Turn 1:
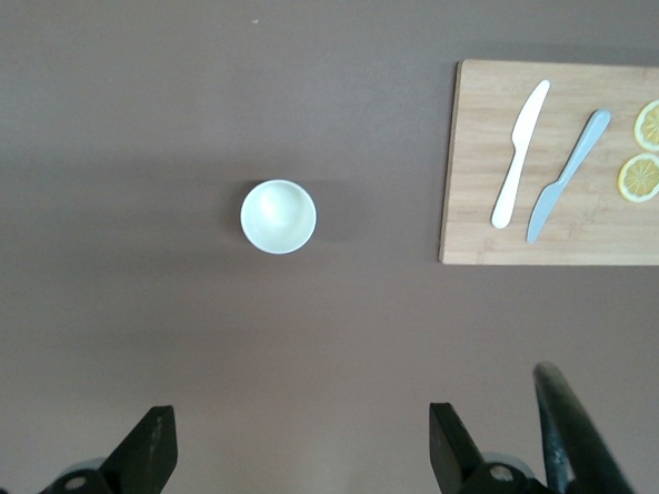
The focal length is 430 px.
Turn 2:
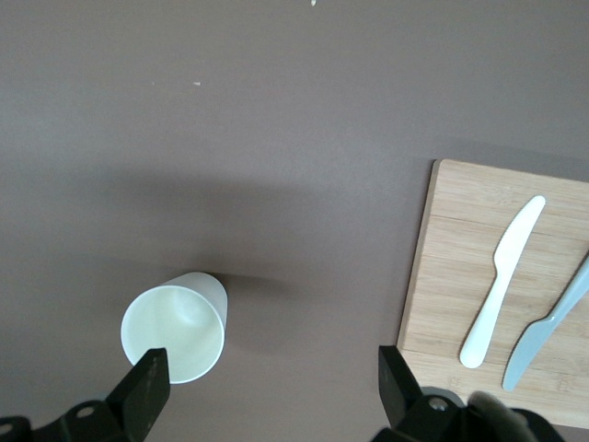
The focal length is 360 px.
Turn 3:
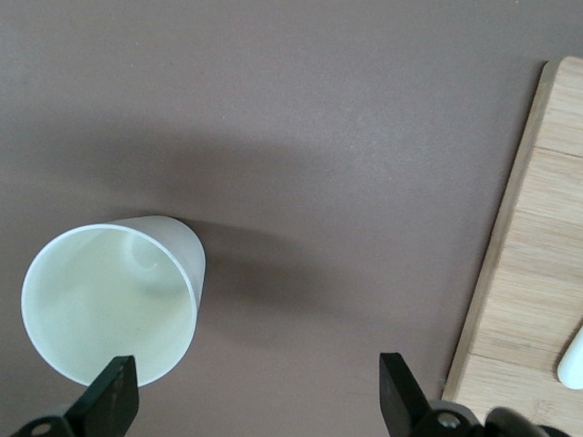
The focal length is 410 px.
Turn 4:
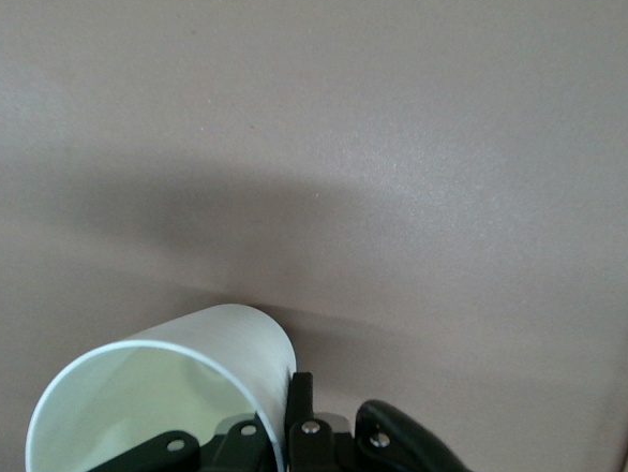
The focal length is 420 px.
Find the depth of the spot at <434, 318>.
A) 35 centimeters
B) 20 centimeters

B)

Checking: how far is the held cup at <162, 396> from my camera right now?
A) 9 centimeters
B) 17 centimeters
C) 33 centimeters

B)

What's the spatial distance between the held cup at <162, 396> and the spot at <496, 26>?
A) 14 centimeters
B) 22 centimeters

B)

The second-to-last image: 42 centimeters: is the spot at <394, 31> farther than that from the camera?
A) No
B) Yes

A)

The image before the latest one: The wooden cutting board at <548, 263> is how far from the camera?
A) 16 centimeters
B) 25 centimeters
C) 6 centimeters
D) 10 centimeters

B)

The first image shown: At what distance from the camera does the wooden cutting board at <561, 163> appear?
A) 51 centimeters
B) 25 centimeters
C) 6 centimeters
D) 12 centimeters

A)

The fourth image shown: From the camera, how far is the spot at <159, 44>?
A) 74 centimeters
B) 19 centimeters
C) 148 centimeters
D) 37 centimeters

B)

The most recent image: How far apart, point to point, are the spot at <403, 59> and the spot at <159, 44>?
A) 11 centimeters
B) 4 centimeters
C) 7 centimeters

A)

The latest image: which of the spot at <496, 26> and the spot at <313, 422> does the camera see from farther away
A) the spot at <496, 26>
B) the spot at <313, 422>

A)

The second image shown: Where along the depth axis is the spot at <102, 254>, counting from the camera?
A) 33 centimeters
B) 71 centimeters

A)

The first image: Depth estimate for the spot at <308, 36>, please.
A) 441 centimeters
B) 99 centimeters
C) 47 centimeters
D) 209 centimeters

C)

